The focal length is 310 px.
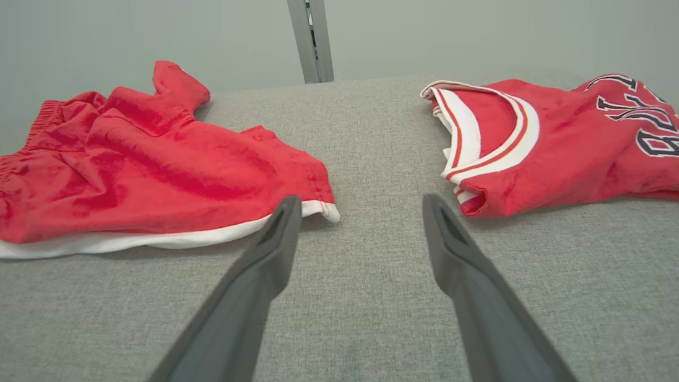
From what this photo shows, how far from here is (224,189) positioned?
0.711 feet

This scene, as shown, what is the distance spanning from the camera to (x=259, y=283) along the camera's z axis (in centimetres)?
7.4

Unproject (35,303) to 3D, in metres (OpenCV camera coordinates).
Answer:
(-0.195, 0.072, 0.194)

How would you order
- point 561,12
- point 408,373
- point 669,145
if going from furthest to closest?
point 561,12, point 669,145, point 408,373

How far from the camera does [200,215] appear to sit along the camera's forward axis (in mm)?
199

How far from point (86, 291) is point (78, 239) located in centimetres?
3.9

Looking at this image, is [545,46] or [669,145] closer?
[669,145]

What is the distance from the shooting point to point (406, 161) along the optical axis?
0.804 feet

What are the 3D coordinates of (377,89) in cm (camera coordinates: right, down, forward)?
(4.7, -12.4, 36.5)

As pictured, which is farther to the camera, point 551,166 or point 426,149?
point 426,149

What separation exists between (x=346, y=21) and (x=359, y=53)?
7.0 centimetres

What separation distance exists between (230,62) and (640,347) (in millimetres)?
770

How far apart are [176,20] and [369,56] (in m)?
0.419

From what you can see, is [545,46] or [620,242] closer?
[620,242]

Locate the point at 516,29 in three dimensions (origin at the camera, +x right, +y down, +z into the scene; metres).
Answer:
(0.363, -0.331, 0.589)

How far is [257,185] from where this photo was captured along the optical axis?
0.210 meters

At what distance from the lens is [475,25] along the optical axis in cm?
59.6

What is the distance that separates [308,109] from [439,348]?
0.863 ft

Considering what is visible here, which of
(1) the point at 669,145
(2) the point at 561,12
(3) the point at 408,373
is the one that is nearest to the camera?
(3) the point at 408,373

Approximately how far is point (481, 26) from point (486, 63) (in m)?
0.078

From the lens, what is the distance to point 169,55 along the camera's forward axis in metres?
0.682

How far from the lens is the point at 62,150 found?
282 millimetres

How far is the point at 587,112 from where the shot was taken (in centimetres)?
22.0
